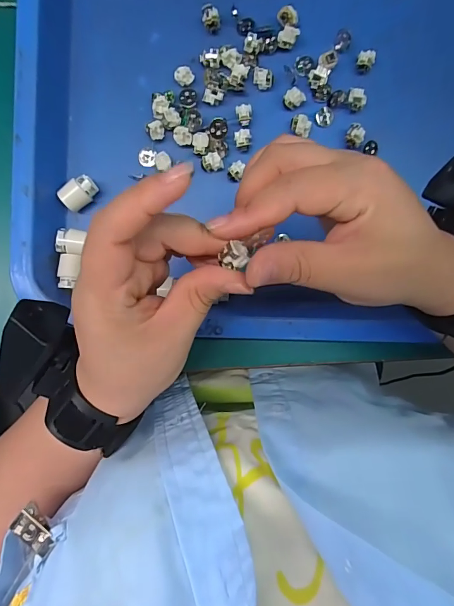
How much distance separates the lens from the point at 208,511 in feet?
0.591

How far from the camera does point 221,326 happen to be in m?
0.289

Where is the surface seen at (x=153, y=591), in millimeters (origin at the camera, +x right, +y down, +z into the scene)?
(-30, 117, 156)

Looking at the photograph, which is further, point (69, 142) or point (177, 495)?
point (69, 142)

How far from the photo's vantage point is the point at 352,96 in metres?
0.312

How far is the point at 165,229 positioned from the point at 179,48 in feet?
0.739

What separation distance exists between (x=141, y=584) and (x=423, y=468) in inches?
5.57

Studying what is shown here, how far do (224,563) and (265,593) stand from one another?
28mm

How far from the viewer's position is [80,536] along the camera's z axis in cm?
18.5

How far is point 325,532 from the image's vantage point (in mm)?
161

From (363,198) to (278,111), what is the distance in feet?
0.596

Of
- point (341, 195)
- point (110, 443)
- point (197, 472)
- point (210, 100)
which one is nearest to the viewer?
point (341, 195)

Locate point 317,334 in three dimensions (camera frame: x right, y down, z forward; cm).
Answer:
(6.8, 2.4, 29.1)

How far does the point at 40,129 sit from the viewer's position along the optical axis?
0.935 ft

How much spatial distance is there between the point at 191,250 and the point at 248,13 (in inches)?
10.16

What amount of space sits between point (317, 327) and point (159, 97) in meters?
0.217

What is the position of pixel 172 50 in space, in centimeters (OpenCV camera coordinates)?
(-4.6, -21.0, 32.0)

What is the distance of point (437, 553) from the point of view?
164mm

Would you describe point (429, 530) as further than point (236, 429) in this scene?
No

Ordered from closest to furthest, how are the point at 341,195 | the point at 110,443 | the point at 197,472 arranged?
1. the point at 341,195
2. the point at 197,472
3. the point at 110,443

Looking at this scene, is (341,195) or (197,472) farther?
(197,472)

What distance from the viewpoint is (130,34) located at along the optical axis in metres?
0.320

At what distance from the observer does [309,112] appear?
1.027 feet
